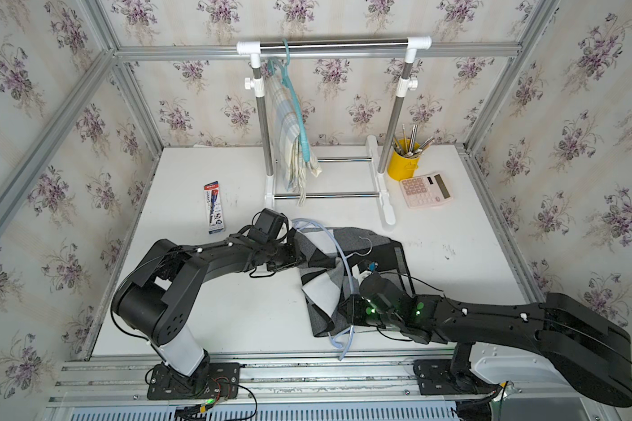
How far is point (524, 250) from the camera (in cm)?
101.1
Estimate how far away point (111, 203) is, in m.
0.97
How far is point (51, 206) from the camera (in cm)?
75.0
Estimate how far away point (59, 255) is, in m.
0.77
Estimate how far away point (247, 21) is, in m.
0.93
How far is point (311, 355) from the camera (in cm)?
80.8
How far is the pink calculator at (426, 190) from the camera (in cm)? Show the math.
Actual size: about 14.2 cm
Edges: (404, 194), (447, 186)
Size in pixels = sqrt((447 - 404)^2 + (194 - 186)^2) = 44 px
Focal length: about 330 px
Distance from the camera = focal length * actual size / size in pixels = 330 * 14.2 / 44 = 106.5 cm
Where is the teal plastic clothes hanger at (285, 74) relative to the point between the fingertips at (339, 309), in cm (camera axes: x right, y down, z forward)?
-13.6, -58.5, -3.8
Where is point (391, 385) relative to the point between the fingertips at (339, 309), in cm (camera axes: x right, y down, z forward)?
10.9, 13.8, -9.0
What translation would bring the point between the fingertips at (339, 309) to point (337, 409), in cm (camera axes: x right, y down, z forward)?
-1.6, 17.0, -11.9
